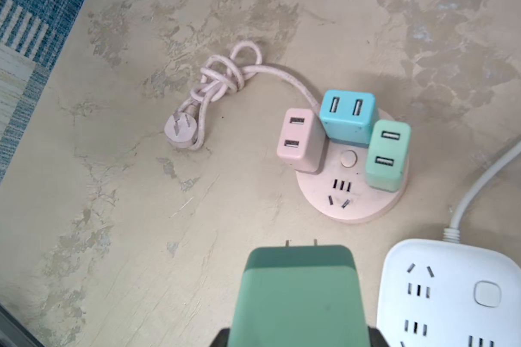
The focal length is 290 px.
> After a horizontal flip of the image, would the plug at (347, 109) sit on the left side of the white square power strip? Answer in JSON.
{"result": "no"}
> Trimming the image upward from its lower edge, which of the white square power strip or the plug is the last to be trimmed off? Answer in JSON.
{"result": "the plug"}
> Which one would be too big for the other's tight-fitting case, the plug or the white square power strip? Answer in JSON.
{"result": "the white square power strip"}
> If the gripper is at the image centre, which way, right or left, must it move in the image to reach the white square power strip? Answer in JSON.
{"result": "right"}
> Should a claim that the white square power strip takes up more space than the plug be corrected? Answer in JSON.
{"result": "no"}
